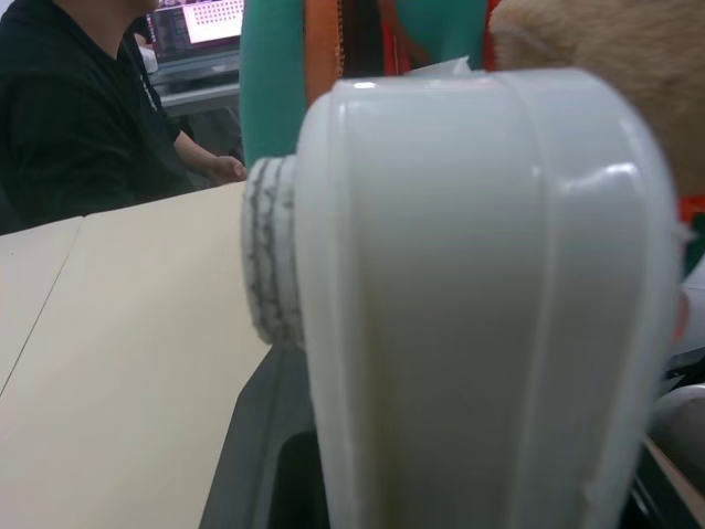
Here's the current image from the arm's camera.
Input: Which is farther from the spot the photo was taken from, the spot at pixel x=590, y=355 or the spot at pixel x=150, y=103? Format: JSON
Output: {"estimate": "spot at pixel x=150, y=103"}
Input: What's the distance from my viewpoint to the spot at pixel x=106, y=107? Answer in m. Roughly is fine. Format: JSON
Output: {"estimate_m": 0.73}
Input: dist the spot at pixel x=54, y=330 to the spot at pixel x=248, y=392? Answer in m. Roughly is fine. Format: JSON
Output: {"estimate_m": 0.42}
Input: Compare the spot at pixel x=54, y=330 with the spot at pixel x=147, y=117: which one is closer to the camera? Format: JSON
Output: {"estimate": "spot at pixel x=54, y=330"}
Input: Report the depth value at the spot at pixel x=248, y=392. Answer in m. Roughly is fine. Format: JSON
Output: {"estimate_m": 0.07}
